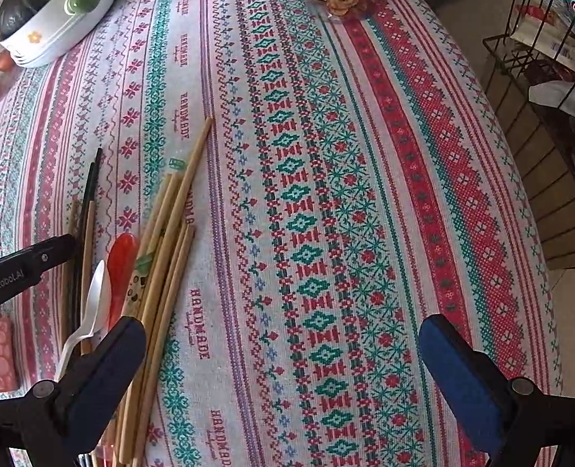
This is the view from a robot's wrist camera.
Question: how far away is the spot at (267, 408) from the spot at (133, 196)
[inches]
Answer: Somewhere around 6.3 in.

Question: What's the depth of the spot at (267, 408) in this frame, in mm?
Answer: I'd say 157 mm.

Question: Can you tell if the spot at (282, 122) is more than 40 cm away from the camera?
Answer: No

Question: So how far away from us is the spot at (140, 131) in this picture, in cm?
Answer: I'd say 21.7 cm.

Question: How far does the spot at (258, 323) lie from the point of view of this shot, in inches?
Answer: 6.7 in from the camera.

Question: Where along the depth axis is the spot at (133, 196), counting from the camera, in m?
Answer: I'd say 0.207 m.

